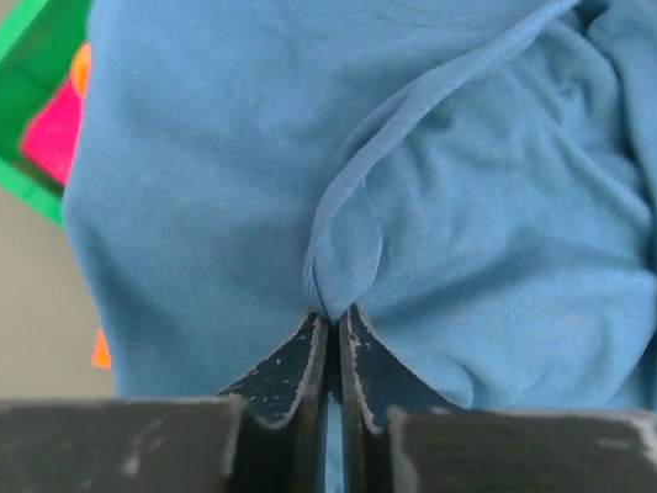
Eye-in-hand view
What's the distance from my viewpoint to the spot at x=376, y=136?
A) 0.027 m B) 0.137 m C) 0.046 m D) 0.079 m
B
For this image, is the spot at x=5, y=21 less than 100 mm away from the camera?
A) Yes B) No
B
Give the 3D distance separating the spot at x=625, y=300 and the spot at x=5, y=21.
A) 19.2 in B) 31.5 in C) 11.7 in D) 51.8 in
C
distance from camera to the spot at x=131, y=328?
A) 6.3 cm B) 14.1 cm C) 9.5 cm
B
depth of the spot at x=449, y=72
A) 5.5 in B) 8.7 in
A
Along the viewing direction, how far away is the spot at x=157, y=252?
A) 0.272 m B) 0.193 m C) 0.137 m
C
